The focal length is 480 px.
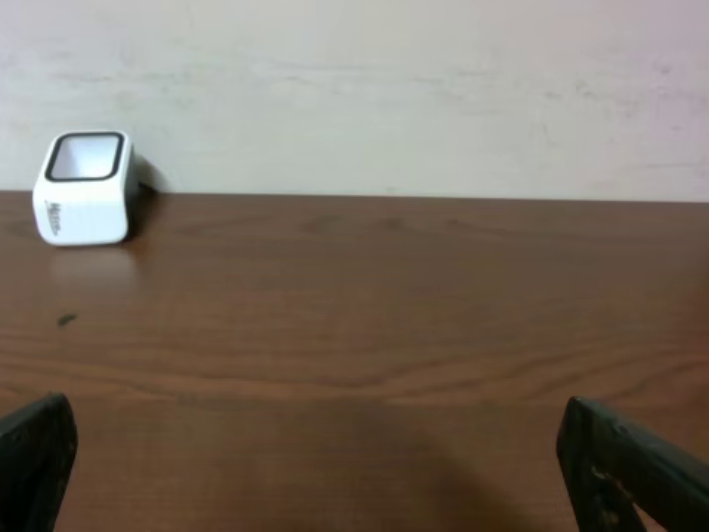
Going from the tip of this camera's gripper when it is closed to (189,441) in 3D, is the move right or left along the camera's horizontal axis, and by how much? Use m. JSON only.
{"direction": "left", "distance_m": 0.092}

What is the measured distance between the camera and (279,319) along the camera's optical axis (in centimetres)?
39.3

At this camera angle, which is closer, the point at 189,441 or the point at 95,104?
the point at 189,441

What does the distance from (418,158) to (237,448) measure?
16.79 inches

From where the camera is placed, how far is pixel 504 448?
30.0 cm

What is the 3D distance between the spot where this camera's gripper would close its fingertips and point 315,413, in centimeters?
22.7

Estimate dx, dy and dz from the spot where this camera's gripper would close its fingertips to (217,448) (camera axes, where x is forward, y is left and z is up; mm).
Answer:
(188, 74, -76)

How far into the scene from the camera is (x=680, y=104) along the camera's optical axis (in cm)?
59.0

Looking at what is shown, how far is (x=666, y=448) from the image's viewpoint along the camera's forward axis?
3.10 inches

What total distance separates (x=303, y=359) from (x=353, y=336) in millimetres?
48

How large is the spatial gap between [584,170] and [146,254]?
53.2 centimetres

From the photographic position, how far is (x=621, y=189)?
644 millimetres

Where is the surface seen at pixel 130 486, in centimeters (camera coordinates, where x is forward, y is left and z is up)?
(25.6, 12.5, -12.3)

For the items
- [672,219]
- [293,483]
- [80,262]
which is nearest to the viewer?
[293,483]

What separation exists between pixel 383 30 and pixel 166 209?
321 millimetres

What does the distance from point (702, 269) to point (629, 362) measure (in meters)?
0.205

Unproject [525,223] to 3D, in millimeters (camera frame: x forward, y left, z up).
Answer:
(578, -197, 49)

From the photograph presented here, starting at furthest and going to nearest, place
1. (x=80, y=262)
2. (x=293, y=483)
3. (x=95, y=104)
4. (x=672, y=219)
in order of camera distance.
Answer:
(x=672, y=219) > (x=95, y=104) > (x=80, y=262) > (x=293, y=483)

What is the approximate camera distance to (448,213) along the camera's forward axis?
1.941 feet

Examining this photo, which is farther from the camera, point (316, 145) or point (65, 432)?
point (316, 145)

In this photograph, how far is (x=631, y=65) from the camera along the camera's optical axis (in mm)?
563

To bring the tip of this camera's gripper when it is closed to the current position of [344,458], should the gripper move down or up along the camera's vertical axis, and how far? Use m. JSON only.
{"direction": "down", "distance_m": 0.080}

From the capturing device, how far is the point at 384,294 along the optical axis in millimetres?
435

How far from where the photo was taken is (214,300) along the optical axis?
1.341ft

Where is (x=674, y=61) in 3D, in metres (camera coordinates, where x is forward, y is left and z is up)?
(0.564, -0.355, 0.229)

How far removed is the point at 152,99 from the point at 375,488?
48.5 centimetres

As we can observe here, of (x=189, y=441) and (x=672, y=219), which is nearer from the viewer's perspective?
(x=189, y=441)
